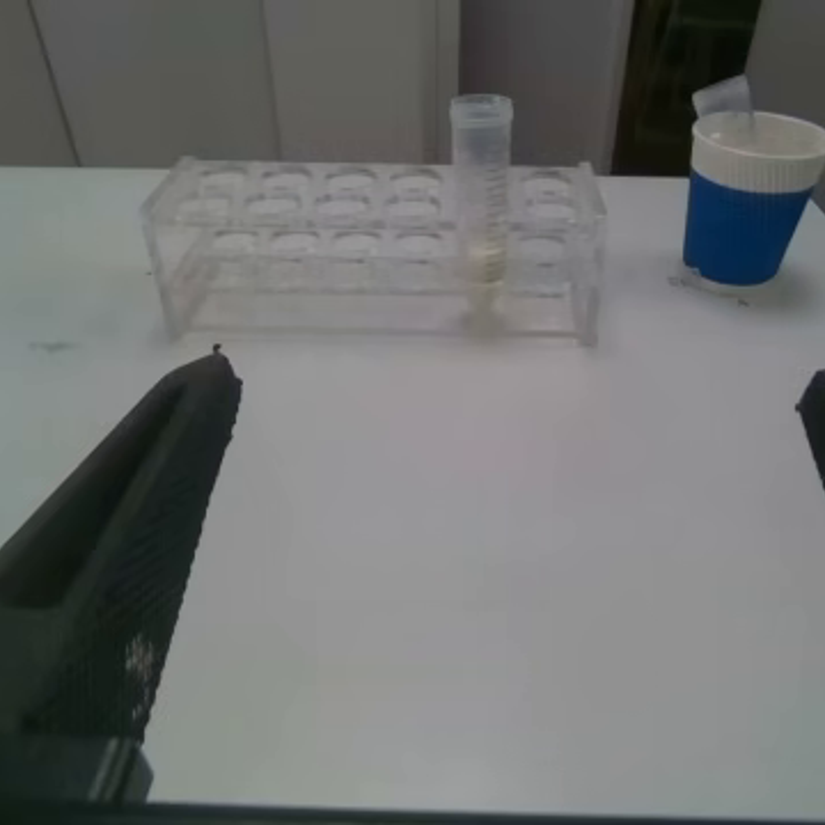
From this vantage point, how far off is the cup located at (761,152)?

Approx. 43.3 cm.

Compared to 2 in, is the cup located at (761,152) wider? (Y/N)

Y.

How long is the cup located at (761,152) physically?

Approx. 10.1 cm.

